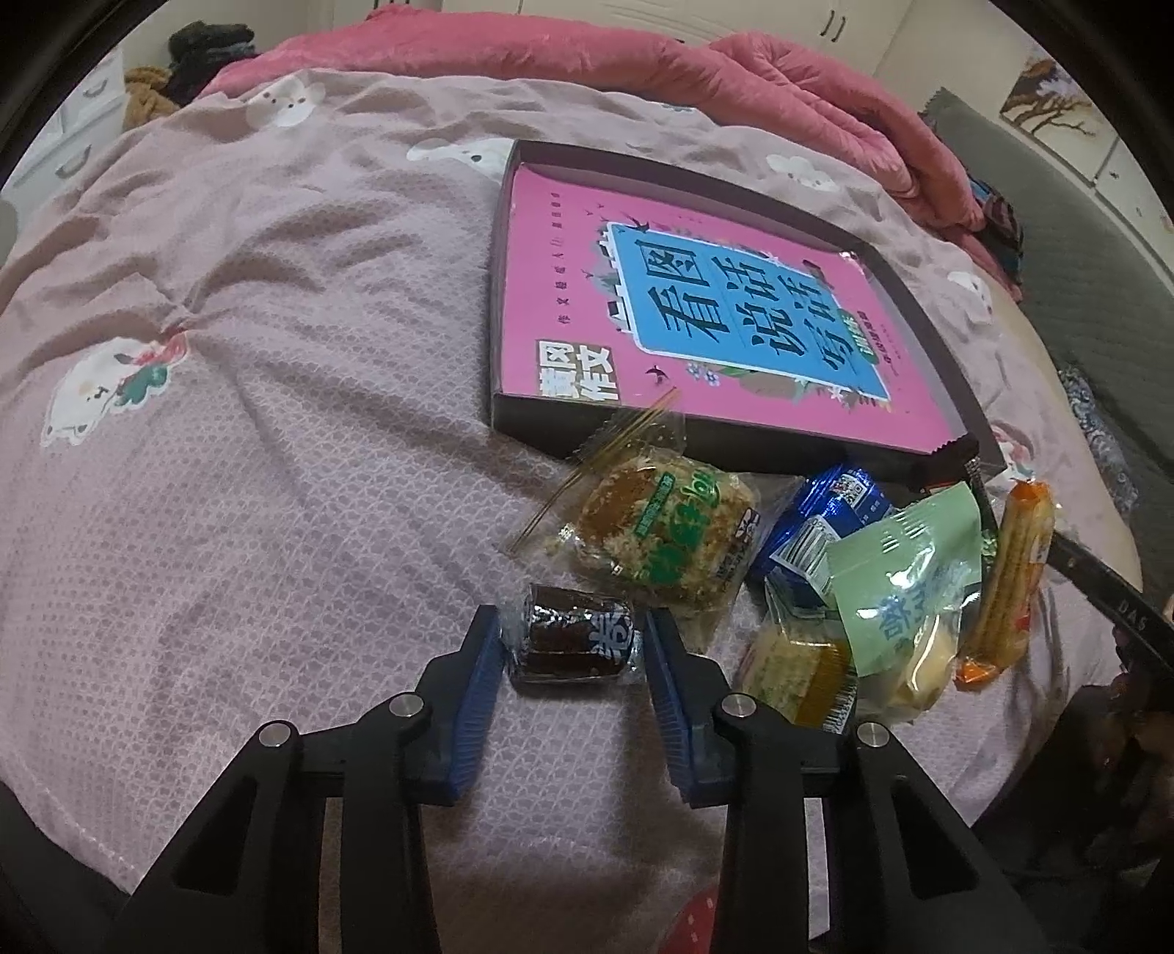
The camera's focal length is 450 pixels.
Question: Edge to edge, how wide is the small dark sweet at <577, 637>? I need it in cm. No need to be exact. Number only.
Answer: 3

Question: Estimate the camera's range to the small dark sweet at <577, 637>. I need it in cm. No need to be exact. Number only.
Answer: 11

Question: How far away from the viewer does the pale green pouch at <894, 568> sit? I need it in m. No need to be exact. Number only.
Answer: 0.11

